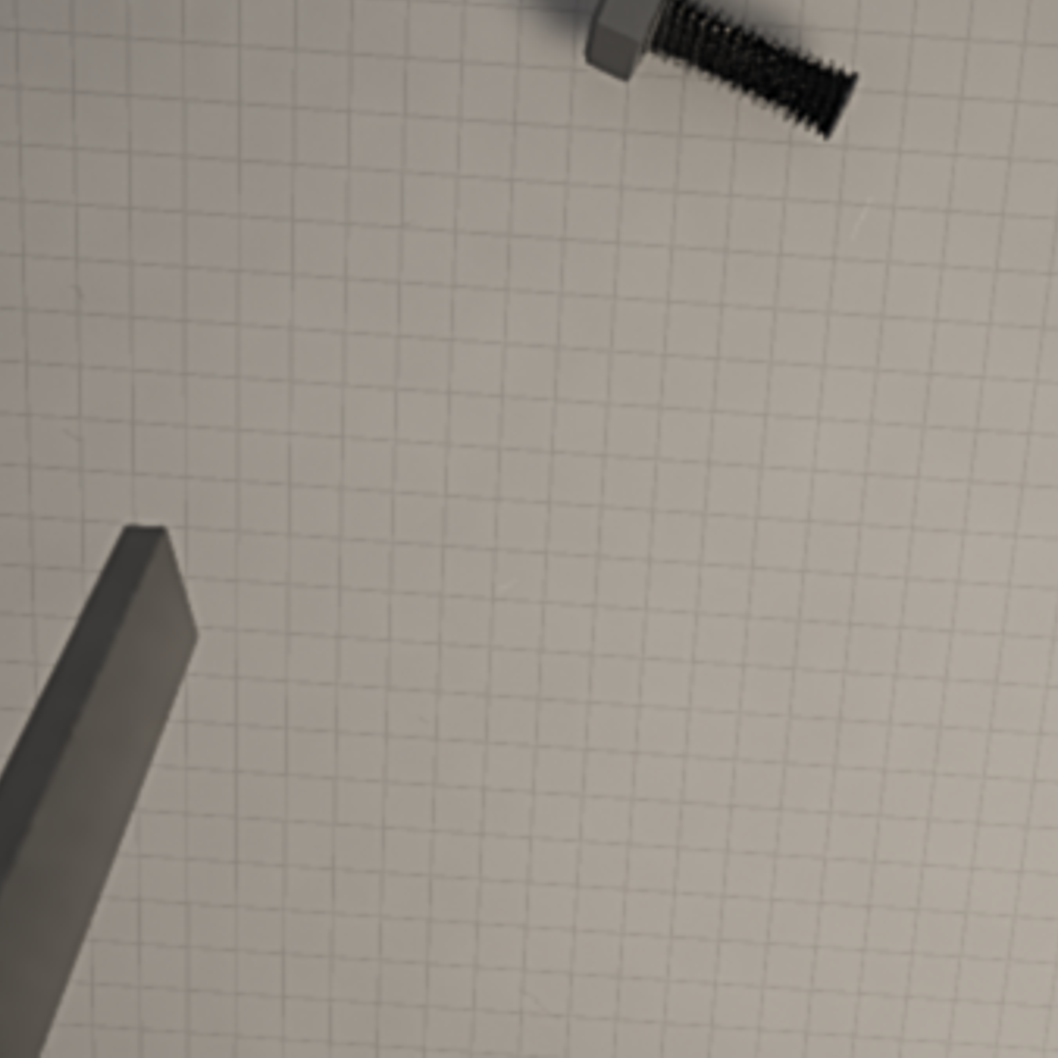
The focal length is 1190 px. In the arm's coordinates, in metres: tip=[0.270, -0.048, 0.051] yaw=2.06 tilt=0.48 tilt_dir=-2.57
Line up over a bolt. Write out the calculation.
Bolt: pixel (696, 35)
Spot straight below the gripper: (653, 394)
Offset right in the image ~ 0.005 m
Offset up in the image ~ 0.057 m
Image right, in the arm's axes = (cos(yaw), sin(yaw)) = (cos(2.06), sin(2.06)) = (-0.470, 0.883)
Image up, in the arm's axes = (-sin(yaw), cos(yaw)) = (-0.883, -0.470)
Move = offset right * image right + offset up * image up = 0.005 * (-0.470, 0.883) + 0.057 * (-0.883, -0.470) = (-0.053, -0.022) m
Goal = tip + move = (0.270, -0.048) + (-0.053, -0.022) = (0.217, -0.070) m
Length of the move = sqrt((-0.053)**2 + (-0.022)**2) = 0.057 m
Lined up to begin with (within 0.02 m)? 0.057 >= 0.02, so no
